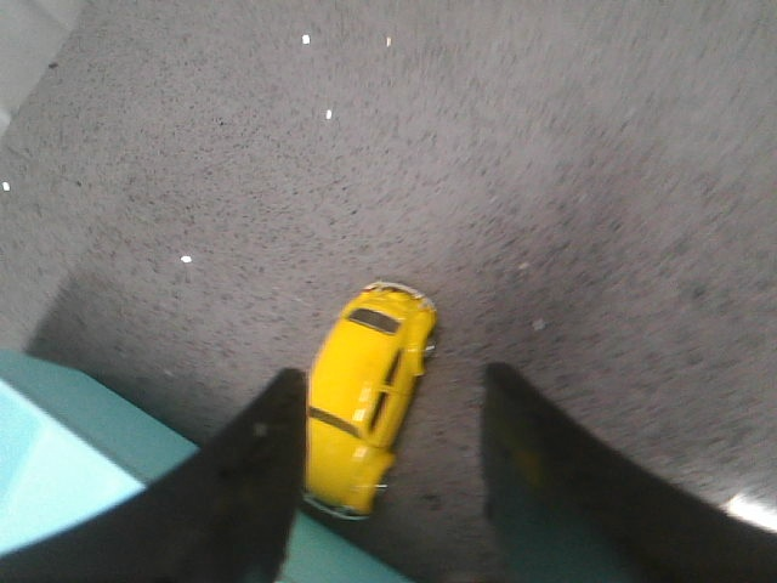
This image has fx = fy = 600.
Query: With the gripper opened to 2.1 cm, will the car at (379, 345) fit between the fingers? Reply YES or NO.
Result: NO.
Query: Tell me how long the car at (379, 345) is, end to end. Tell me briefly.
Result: 11.5 cm or so.
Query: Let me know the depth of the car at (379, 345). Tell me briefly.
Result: 27.4 cm from the camera.
